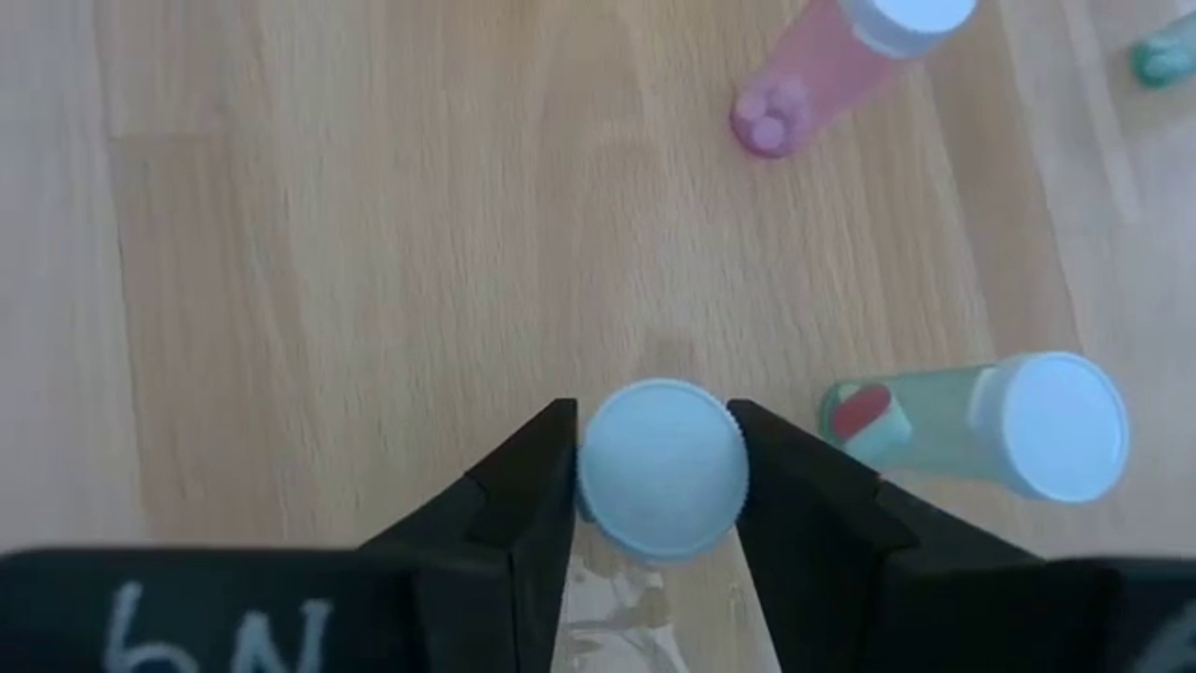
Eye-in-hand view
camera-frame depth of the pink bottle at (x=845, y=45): 118mm
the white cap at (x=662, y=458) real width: 24mm
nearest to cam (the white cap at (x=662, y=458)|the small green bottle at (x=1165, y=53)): The white cap
